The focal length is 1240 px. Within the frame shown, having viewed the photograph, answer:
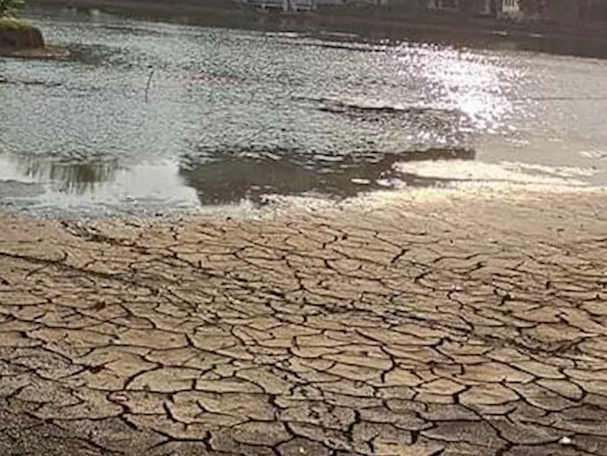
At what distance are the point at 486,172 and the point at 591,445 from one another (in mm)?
7685

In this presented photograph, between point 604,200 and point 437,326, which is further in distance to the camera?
point 604,200

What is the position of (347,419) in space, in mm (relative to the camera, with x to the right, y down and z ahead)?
(150, 651, 4223)

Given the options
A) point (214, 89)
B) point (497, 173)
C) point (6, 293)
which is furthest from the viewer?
point (214, 89)

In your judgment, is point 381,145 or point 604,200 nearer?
point 604,200

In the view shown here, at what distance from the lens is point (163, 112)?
48.1ft

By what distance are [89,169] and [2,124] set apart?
2.81 metres

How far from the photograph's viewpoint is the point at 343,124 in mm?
14991

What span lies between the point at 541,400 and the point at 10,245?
3159 millimetres

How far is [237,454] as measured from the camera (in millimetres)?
3816

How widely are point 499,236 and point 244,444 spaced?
4431 mm

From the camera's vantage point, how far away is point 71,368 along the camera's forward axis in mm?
4519

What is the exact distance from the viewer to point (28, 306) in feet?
17.5

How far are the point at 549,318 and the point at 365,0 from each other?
6911 centimetres

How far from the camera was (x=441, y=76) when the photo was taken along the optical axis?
87.0 feet

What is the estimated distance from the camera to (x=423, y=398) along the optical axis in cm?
452

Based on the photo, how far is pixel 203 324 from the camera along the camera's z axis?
17.2ft

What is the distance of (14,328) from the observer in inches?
196

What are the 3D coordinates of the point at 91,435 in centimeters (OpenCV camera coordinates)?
(-67, 65, 388)

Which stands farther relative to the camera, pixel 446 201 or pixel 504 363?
pixel 446 201

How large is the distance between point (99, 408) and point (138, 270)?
2121 millimetres

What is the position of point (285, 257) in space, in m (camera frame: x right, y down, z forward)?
(-0.10, 0.16, 6.80)

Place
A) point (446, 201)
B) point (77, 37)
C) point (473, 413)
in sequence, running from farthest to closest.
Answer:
point (77, 37)
point (446, 201)
point (473, 413)
